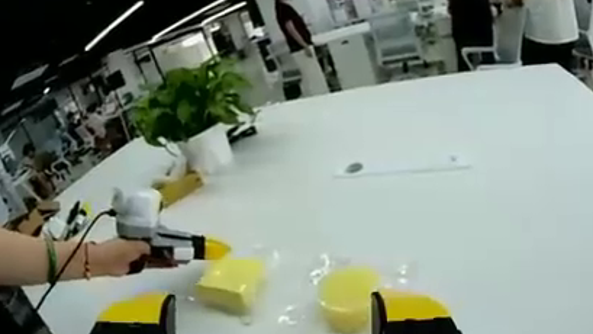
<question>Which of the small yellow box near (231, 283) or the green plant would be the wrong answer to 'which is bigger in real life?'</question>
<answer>the small yellow box</answer>
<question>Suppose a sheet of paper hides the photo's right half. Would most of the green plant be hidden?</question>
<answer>no</answer>
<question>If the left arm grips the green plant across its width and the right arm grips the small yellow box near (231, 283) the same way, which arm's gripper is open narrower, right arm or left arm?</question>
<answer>right arm</answer>
